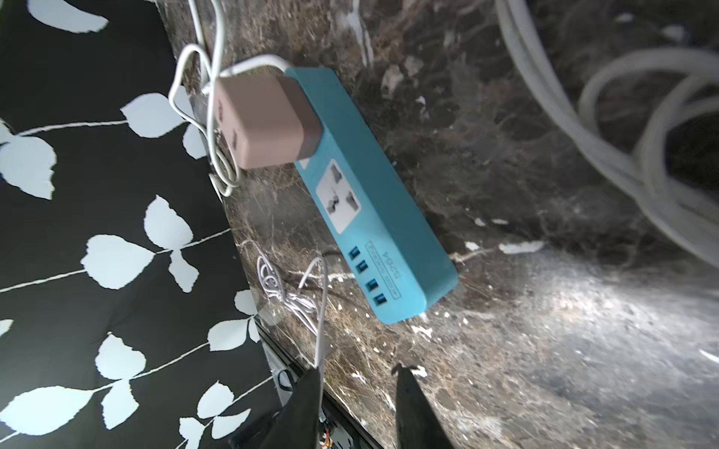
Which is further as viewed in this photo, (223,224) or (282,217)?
(223,224)

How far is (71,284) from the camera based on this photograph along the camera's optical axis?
436 mm

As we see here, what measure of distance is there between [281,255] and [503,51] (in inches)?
12.58

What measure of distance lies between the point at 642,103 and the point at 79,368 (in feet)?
2.419

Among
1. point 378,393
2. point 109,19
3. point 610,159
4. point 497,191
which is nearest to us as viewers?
point 610,159

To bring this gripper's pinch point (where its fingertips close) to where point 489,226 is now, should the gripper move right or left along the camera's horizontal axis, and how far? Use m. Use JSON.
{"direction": "right", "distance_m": 0.064}

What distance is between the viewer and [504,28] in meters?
0.084

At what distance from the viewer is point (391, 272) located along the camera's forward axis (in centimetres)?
14.0

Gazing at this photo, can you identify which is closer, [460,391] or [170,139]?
[460,391]

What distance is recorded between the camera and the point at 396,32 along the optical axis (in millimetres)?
127

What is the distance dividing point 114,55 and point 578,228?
697 mm

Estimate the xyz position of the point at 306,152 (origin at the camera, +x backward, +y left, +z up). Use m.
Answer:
(-0.152, 0.030, 0.044)

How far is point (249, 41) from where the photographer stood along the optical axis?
0.242 metres

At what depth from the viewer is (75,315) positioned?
0.441 meters

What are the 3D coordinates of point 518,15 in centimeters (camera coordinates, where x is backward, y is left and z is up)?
(-8.0, -5.2, 6.4)

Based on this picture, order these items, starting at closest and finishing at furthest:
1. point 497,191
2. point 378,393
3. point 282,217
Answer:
point 497,191 < point 378,393 < point 282,217

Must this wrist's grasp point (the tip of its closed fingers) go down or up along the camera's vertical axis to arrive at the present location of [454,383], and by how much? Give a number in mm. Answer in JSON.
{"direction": "down", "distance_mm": 46}

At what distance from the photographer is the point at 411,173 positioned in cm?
14.6

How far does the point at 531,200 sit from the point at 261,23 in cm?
24.6

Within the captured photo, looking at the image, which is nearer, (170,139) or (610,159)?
(610,159)

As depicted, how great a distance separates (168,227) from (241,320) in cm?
25.7

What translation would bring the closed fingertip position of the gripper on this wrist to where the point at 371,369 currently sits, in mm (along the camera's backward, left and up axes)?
(-160, -15, -80)

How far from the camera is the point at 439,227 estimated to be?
144 millimetres

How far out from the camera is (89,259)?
1.472 ft

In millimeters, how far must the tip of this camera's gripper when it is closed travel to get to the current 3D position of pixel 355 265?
76

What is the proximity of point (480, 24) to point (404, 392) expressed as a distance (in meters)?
0.129

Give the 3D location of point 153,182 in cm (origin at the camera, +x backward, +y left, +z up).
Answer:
(-49.8, 40.1, 9.1)
